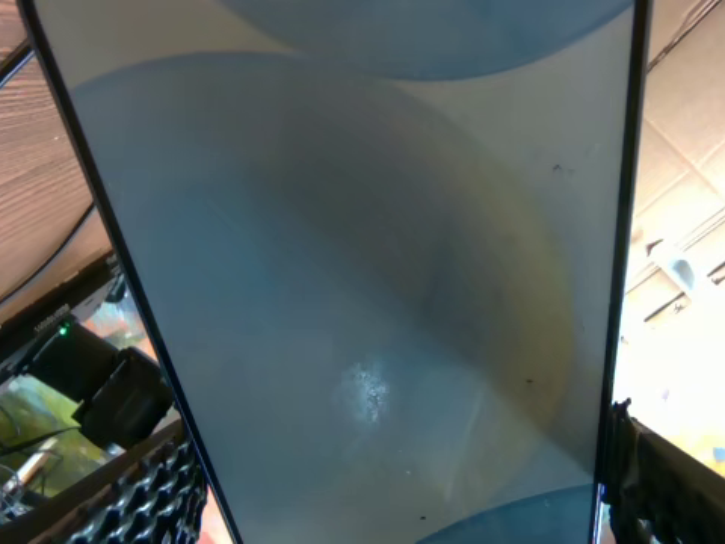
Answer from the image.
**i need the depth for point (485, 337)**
Close to 3.0in.

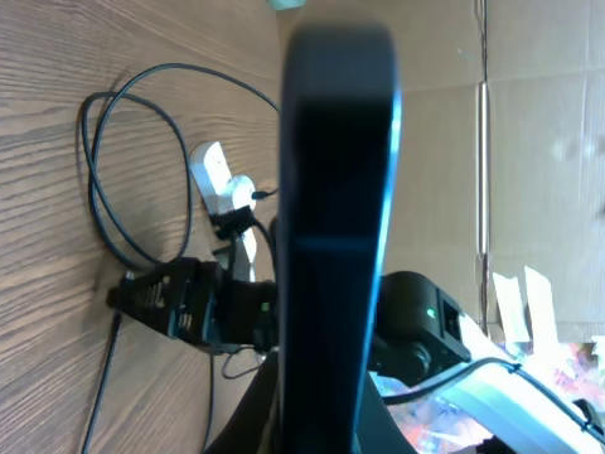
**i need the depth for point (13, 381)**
Close to 11.2in.

